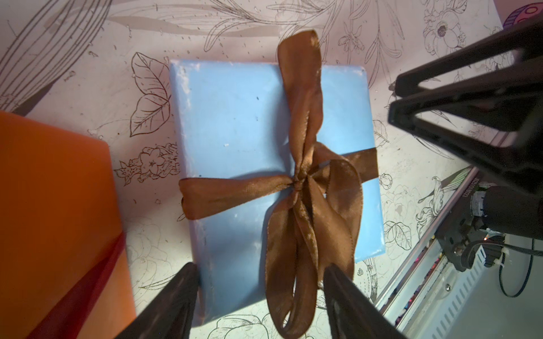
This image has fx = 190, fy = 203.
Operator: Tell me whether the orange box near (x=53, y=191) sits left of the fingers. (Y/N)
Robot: Y
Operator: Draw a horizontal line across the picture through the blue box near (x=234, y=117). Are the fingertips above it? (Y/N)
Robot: N
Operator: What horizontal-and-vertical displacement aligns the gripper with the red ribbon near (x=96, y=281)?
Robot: 8.8cm left and 0.8cm down
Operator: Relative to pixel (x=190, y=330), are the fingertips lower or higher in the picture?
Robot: Higher
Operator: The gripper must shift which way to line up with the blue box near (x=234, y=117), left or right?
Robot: Left
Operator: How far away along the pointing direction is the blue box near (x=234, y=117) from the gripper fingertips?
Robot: 4.2cm
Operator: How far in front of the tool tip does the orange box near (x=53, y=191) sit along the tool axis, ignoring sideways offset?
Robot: 0.9cm
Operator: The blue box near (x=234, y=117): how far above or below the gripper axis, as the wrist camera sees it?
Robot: 6.3cm up
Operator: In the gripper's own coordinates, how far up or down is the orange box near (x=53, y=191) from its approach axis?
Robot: 4.0cm up
